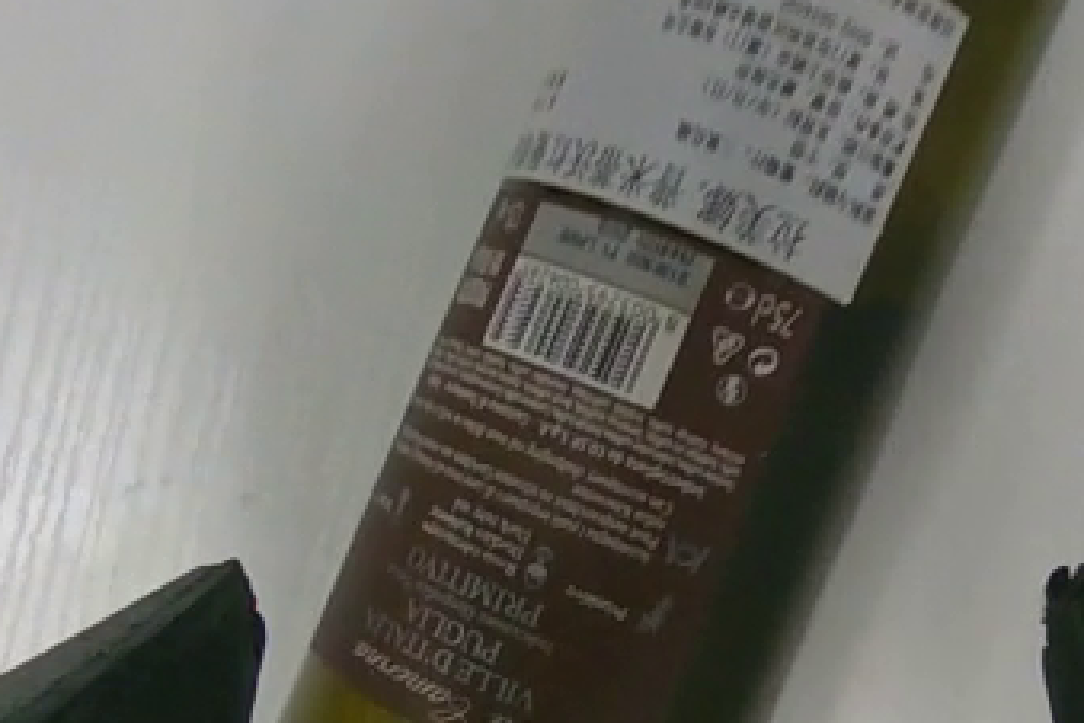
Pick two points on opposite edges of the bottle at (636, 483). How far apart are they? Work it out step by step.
Actual size ≈ 6.6 cm
Endpoints: (413, 391), (821, 559)
Size in the image = √((821 - 413)² + (559 - 391)²) = 441 px
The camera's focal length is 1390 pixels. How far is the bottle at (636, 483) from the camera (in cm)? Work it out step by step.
Depth = focal length · actual size / size in the image = 1390 · 6.6 / 441 = 20.8 cm
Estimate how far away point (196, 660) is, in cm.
12.9
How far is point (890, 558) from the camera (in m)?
0.27
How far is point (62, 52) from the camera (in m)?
0.26
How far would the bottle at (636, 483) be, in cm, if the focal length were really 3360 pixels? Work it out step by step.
Depth = focal length · actual size / size in the image = 3360 · 6.6 / 441 = 50.3 cm
